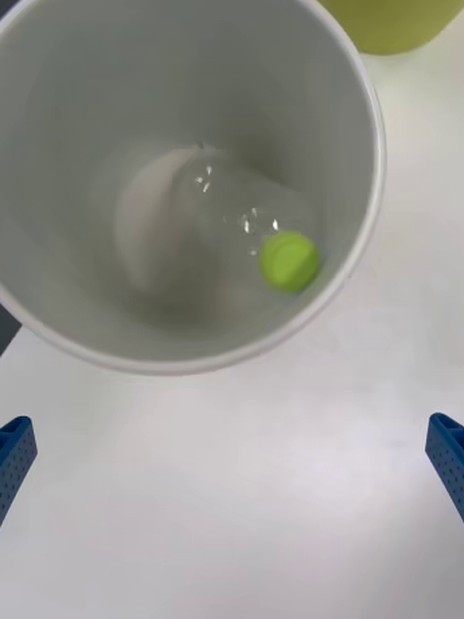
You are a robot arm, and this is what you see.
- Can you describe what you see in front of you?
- A large, pale round container stands on a white surface, with a clear plastic item that has a bright green round end lying inside it. Part of a yellow-green object shows at the top right, and two blue gripper fingertips are visible at the left and right edges.
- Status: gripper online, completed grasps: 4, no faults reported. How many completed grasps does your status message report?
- 4 grasps
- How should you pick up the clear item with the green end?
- Reach in from above and grip it gently, taking care not to hit the walls around it.
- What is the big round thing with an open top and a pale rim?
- A white or light gray container.
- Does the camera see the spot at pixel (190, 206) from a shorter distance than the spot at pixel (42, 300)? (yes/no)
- no
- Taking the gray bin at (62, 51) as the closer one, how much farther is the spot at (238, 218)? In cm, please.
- 15.5 centimetres
